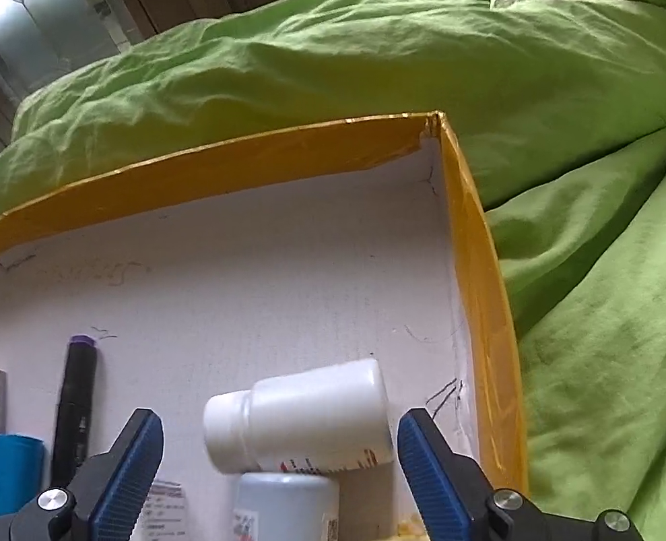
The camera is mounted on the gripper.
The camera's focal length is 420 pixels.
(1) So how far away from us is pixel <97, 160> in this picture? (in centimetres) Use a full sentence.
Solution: The z-distance from the camera to pixel <97, 160> is 22.9 centimetres.
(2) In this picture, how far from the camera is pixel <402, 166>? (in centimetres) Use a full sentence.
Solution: The distance from the camera to pixel <402, 166> is 18.4 centimetres.
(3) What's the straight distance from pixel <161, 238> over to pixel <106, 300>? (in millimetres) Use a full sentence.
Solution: A straight line from pixel <161, 238> to pixel <106, 300> would be 45 millimetres long.
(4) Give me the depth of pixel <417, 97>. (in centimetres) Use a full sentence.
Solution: The camera sees pixel <417, 97> at a depth of 18.9 centimetres.
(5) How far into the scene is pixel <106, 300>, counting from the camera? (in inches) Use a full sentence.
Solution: From where the picture was taken, pixel <106, 300> is about 7.8 inches away.
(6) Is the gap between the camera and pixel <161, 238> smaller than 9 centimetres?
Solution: nope
